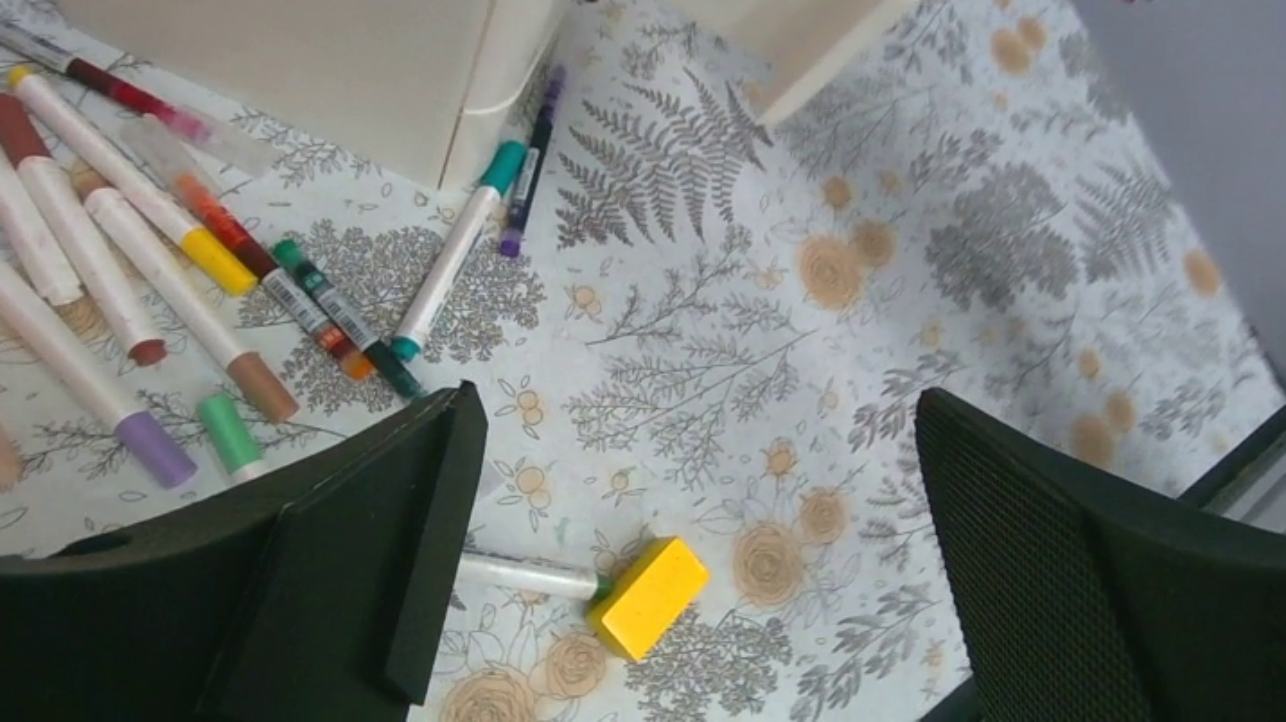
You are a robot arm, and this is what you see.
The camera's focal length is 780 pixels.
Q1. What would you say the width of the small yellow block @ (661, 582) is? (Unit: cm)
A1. 3 centimetres

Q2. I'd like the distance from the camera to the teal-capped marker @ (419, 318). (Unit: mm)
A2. 345 millimetres

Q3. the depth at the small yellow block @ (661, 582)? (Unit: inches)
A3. 13 inches

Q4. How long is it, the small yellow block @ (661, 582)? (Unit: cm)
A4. 5 centimetres

